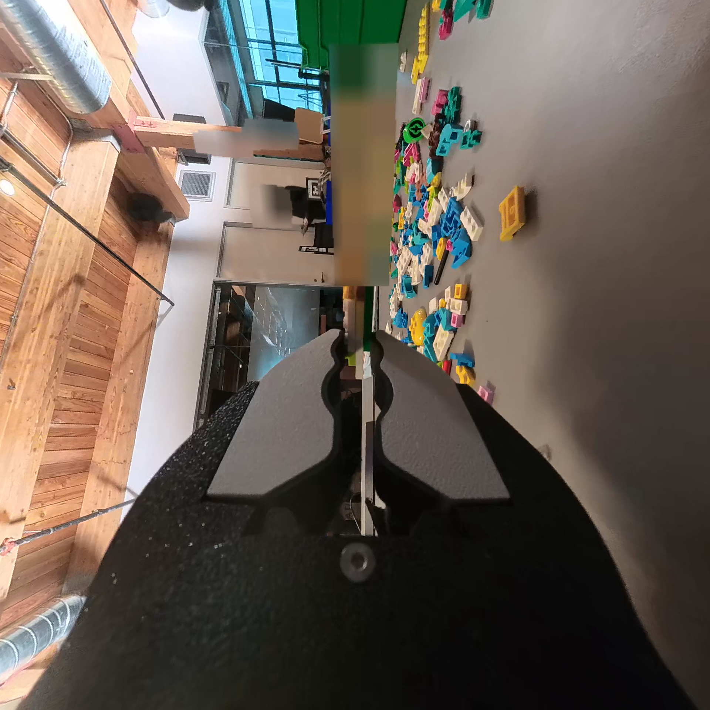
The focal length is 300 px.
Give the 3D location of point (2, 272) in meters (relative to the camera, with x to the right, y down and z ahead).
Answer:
(-2.873, -0.674, 2.429)

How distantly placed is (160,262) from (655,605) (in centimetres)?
501.7

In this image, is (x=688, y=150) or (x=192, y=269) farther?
(x=192, y=269)

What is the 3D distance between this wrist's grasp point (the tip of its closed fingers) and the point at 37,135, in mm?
4274

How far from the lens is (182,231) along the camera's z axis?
4325 millimetres

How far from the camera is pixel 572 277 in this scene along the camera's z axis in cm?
9.8

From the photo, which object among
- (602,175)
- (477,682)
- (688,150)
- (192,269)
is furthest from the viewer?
(192,269)

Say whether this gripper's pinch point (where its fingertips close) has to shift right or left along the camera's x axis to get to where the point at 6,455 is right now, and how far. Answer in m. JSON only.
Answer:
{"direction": "left", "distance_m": 2.669}

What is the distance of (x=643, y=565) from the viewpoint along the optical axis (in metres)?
0.07

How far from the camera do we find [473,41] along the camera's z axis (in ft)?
0.57

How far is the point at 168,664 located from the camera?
0.04 m

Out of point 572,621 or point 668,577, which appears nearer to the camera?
point 572,621

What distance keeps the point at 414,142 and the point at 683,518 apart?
0.32 m

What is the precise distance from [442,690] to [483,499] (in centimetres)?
3.3

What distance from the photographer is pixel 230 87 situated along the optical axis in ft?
15.68

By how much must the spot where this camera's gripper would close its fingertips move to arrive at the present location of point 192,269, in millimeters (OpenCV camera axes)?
(-2294, -1204, 4059)

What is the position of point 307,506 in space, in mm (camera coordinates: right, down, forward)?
(-11, 36, 71)

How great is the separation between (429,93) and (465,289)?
206mm

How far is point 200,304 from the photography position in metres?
4.09

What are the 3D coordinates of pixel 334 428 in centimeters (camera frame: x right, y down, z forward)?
(-0.6, 1.9, 7.9)

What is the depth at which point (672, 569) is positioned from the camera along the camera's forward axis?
67 mm

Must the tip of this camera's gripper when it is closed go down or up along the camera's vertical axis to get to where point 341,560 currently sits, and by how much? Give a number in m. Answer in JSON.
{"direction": "down", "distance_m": 0.044}

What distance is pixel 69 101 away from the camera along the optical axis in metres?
2.22

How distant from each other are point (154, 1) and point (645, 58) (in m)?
5.63

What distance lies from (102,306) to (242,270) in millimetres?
1688

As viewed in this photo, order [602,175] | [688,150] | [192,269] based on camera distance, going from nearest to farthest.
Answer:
[688,150]
[602,175]
[192,269]
